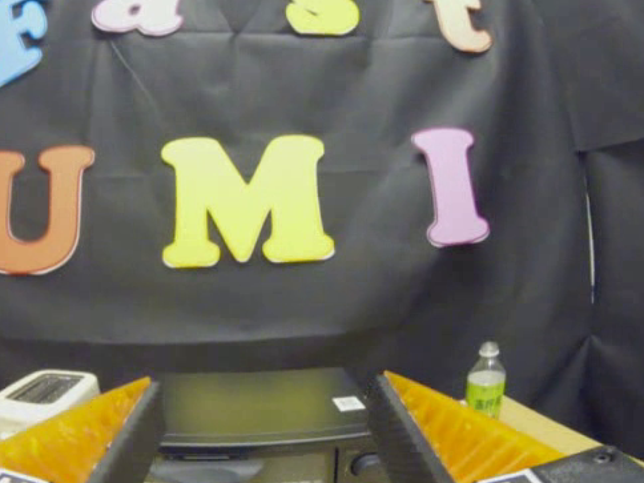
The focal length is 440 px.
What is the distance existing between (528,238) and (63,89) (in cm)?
122.6

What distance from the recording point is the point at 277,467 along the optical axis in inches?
14.31

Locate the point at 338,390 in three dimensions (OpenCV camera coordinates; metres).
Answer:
(0.024, 0.208, 0.504)

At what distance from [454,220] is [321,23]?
696mm

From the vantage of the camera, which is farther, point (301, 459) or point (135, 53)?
point (135, 53)

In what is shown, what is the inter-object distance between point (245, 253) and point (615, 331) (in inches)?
37.39

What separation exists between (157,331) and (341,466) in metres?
0.540

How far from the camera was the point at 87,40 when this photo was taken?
88.9 centimetres

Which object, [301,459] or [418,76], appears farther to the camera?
[418,76]

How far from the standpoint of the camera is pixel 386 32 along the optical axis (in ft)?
3.558

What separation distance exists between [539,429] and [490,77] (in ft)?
3.304

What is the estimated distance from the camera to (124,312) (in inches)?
30.96

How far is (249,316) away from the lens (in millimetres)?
839

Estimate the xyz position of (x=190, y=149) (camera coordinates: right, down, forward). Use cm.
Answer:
(-28.3, -23.0, 90.2)

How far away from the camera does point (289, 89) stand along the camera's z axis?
38.88 inches

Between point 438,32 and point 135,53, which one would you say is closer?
point 135,53

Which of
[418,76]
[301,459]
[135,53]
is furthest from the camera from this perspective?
[418,76]

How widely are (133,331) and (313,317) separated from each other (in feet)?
1.176

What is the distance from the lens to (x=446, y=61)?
3.566 feet

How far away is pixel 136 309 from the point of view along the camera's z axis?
794mm

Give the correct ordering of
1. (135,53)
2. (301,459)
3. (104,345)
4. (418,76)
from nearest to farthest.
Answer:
(301,459) → (104,345) → (135,53) → (418,76)

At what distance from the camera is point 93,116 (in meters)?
0.859

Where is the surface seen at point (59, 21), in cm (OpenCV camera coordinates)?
(-69.6, -68.6, 88.0)
